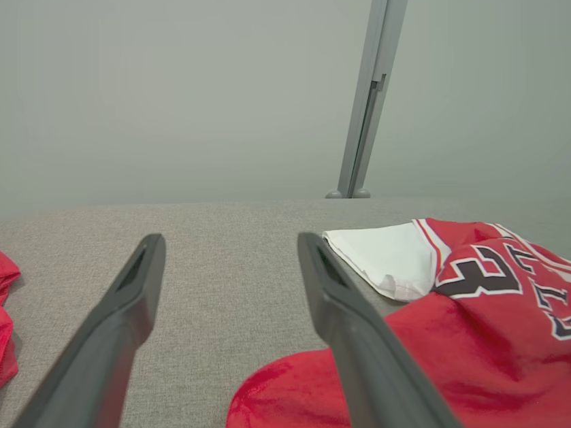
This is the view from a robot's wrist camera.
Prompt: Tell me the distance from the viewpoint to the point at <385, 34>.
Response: Around 68.4 cm.

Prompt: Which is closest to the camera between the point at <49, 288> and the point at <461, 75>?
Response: Looks like the point at <49, 288>.

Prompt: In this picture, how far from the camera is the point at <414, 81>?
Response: I'd estimate 74.1 cm.

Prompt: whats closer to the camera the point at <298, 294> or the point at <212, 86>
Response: Should be the point at <298, 294>.

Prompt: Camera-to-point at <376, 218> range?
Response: I'd say 45.7 cm.

